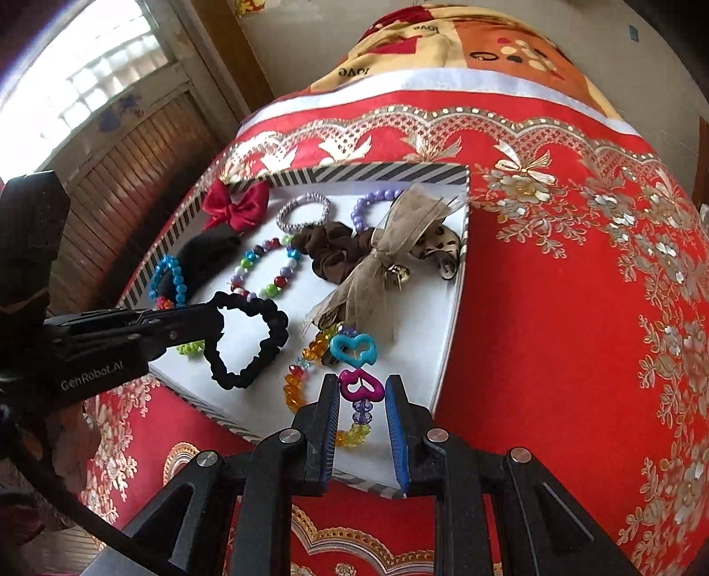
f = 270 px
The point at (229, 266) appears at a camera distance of 25 cm.
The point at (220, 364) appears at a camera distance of 16 cm.
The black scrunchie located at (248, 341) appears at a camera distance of 19 cm.
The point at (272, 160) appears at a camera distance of 34 cm.
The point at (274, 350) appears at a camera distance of 18 cm.
